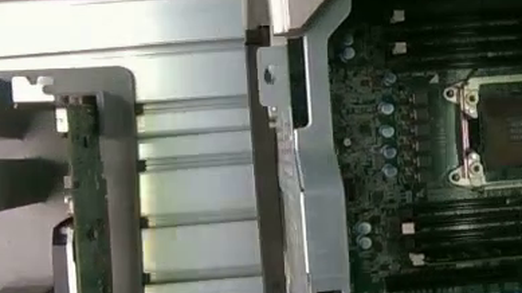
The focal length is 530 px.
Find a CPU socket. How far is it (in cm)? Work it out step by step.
Pixel: (521, 120)
Edge pixels: (512, 74), (519, 185)
Span in pixels = √((519 - 512)² + (185 - 74)²) = 111 px
Actual span ≈ 7.5 cm
Distance from the camera = focal length × actual span / span in pixels = 530 × 7.5 / 111 = 35.8 cm
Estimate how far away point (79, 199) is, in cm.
29.2
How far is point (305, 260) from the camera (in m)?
0.20
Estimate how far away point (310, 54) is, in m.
0.22
